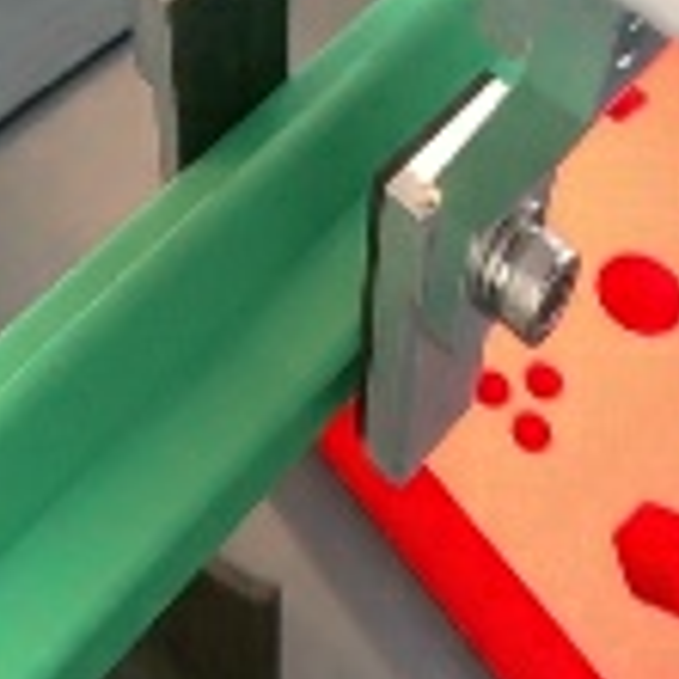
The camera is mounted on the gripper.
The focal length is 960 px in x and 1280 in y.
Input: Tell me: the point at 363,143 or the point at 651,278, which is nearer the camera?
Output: It's the point at 363,143.
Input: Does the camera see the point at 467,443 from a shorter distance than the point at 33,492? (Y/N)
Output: N
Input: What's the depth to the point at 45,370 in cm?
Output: The depth is 11.9 cm.
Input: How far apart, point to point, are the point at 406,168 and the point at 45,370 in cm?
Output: It's about 4.8 cm.
